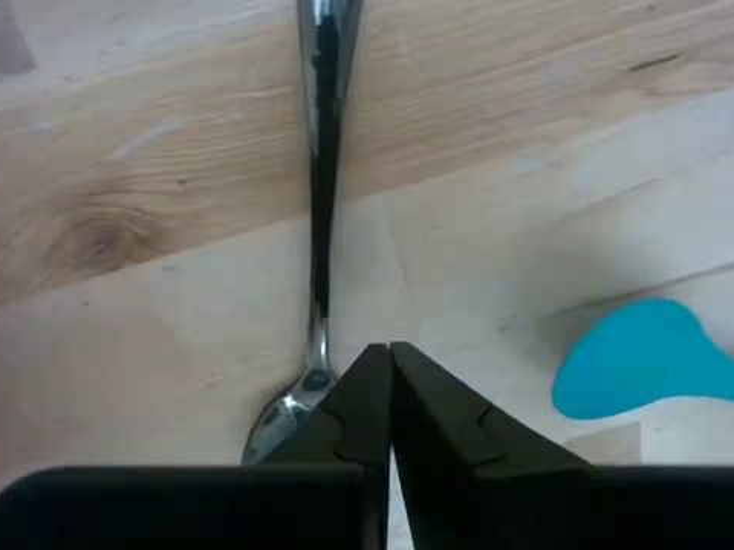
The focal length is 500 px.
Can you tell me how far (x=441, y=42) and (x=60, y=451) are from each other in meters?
0.140

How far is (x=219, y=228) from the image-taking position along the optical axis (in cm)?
11.1

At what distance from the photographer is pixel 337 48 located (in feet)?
0.326

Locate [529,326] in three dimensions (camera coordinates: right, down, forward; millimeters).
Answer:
(42, 13, 130)

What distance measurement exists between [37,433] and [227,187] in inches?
3.39

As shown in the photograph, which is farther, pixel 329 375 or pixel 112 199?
pixel 329 375

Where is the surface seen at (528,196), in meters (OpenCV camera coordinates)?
(0.037, -0.018, 0.116)

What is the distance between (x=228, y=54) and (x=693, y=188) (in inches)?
4.34

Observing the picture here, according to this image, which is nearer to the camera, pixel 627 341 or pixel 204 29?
pixel 204 29

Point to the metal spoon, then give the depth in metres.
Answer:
(320,199), 0.111 metres

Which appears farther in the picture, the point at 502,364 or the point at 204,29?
the point at 502,364

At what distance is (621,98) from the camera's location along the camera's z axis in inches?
4.32

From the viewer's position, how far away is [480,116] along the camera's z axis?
0.355ft

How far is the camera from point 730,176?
0.120 metres

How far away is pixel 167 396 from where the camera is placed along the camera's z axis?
4.99 inches

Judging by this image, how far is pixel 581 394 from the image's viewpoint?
125 mm

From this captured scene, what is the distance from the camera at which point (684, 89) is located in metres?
0.110

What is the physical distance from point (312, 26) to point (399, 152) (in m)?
0.031
